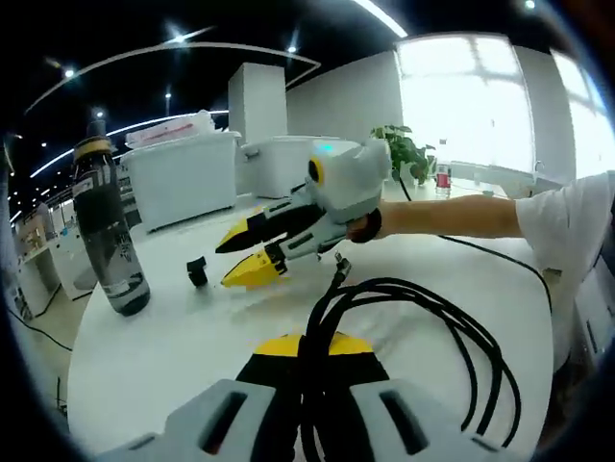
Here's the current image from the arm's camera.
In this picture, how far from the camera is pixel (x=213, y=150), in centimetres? 57.5 cm.
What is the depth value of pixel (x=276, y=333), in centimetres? 16.6 cm.
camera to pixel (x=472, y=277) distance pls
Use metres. 0.202 m.
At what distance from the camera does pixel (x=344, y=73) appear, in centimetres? 256.5 cm.
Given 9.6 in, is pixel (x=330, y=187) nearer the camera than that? Yes.
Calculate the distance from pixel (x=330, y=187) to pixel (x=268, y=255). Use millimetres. 87 mm.
